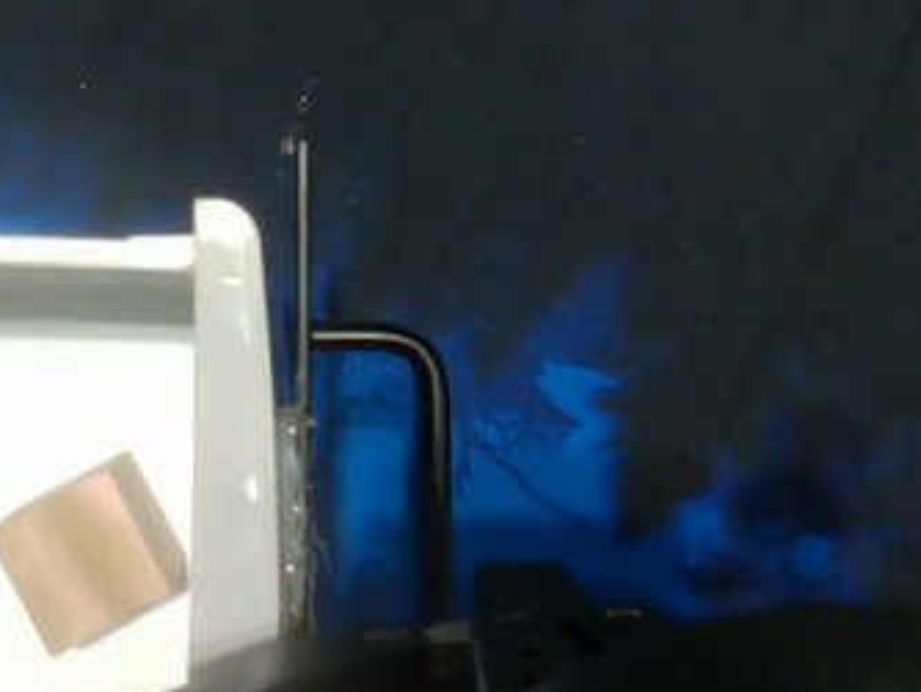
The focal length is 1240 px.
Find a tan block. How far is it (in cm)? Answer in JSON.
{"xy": [86, 544], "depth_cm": 26.4}
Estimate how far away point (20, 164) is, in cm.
39.7
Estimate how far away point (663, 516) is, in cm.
39.0
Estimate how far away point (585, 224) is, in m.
0.391
